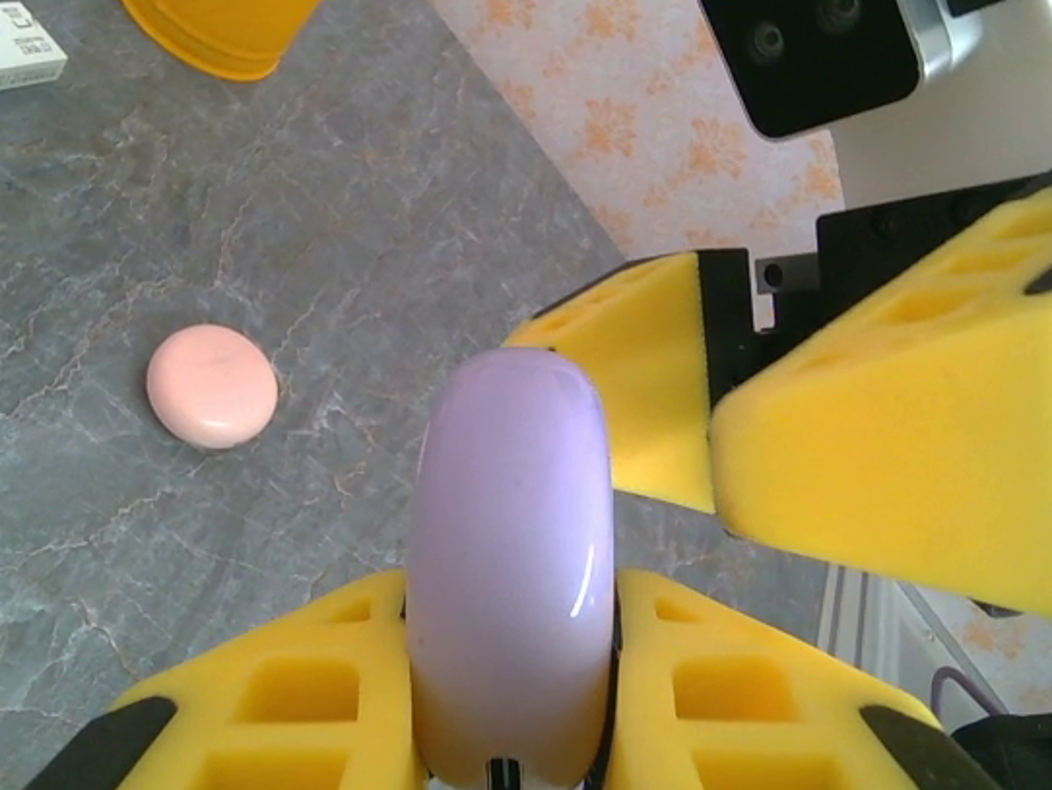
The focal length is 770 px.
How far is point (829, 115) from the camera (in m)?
0.152
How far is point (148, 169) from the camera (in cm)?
34.0
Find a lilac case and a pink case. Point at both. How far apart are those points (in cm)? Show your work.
Lilac case: at (509, 546), depth ≈ 6.6 cm
Pink case: at (212, 387), depth ≈ 28.5 cm
Offset across the image ≈ 10.9 cm
Depth offset = 28.5 − 6.6 = 21.9 cm
Distance = √(offset across the image² + depth offset²) = √(10.9² + 21.9²) = 24.5 cm
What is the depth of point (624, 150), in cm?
65.9
